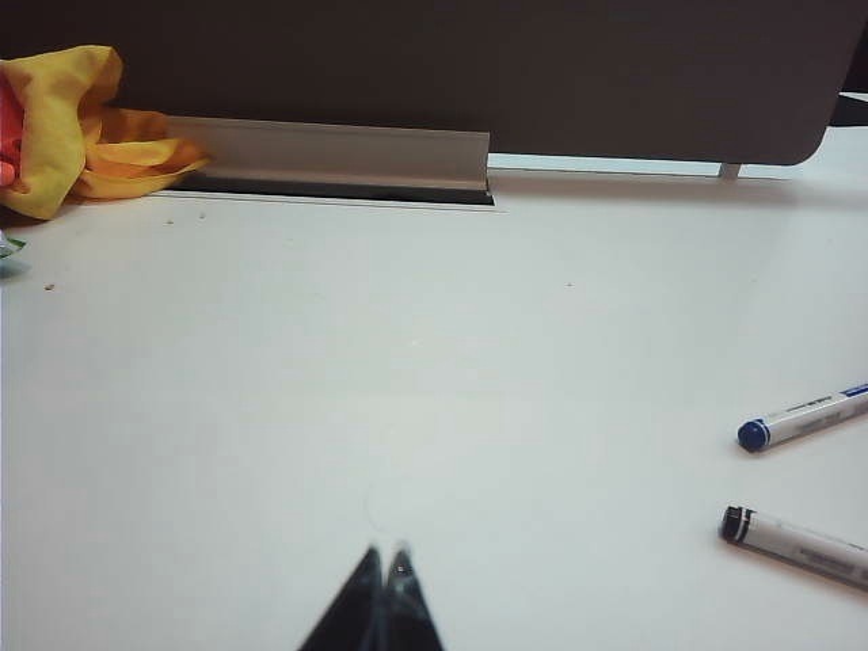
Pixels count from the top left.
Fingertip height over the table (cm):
14
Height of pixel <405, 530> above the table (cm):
0
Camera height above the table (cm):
23
